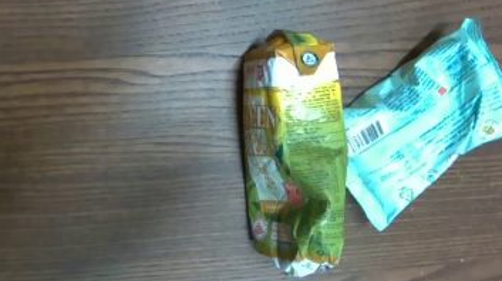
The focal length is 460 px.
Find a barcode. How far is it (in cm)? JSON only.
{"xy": [371, 134], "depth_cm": 29.4}
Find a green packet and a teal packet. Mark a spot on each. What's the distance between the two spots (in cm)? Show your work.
Green packet: pixel (295, 148), depth ≈ 25.9 cm
Teal packet: pixel (441, 108), depth ≈ 29.5 cm
Gap across the image ≈ 10.5 cm
Depth gap = 29.5 − 25.9 = 3.6 cm
Distance = √(gap across the image² + depth gap²) = √(10.5² + 3.6²) = 11.1 cm
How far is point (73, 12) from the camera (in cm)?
28.3
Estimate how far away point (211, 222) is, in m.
0.31
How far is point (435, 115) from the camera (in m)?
0.30
